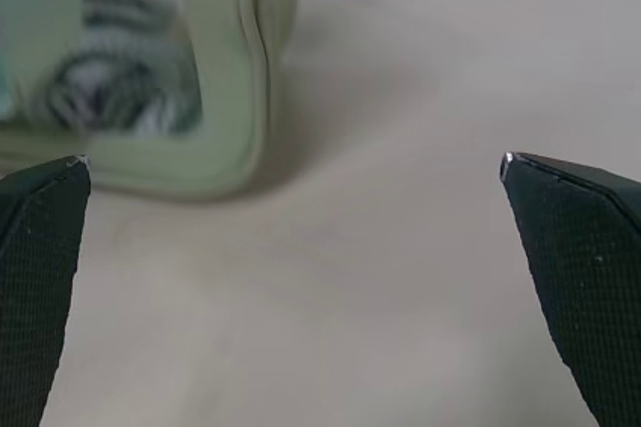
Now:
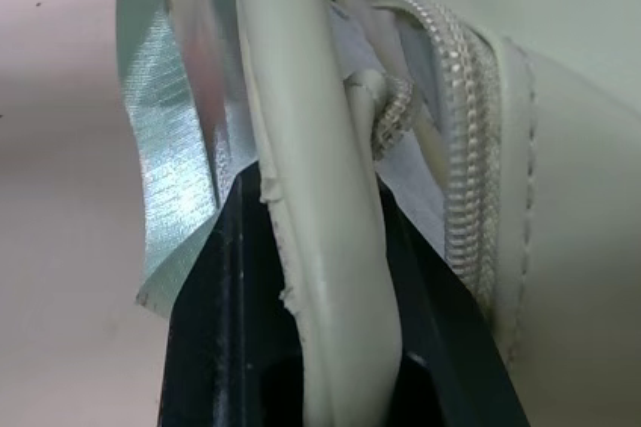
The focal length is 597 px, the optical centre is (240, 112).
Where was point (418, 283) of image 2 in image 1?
on the gripper
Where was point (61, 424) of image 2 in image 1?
out of view
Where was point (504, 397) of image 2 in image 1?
on the gripper
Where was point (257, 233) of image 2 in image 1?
on the gripper
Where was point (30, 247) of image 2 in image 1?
out of view
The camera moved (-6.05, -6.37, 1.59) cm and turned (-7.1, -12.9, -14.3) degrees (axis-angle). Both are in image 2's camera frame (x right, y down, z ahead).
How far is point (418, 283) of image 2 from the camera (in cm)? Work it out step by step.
Same point in image 1: it moves with the camera, so can't triangulate
Depth by eye ≈ 6.5 cm
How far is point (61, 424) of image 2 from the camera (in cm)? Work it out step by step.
Same point in image 1: out of view, so can't triangulate
Depth by eye ≈ 19.3 cm
